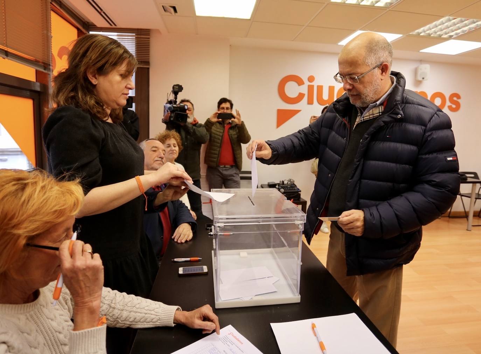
Say which is more distant from the camera: the photographer holding camera at (x=189, y=141) or the beige trousers.

photographer holding camera

Say which is more distant from the camera: the point at (x=307, y=0) or the orange and white pen at (x=61, y=277).

point at (x=307, y=0)

Say which is more distant from the camera: the point at (x=249, y=94) or the point at (x=60, y=172).

point at (x=249, y=94)

What's the distance to the point at (x=470, y=97) from the camera position? Answer in m.

4.16

how far is the photographer holding camera at (x=189, y=141) from the beige trousers at (x=368, y=288) in real life
Answer in m.

2.10

I'd like to know the distance between the point at (x=249, y=94) and the orange and white pen at (x=61, y=277). Answer in m.

3.16

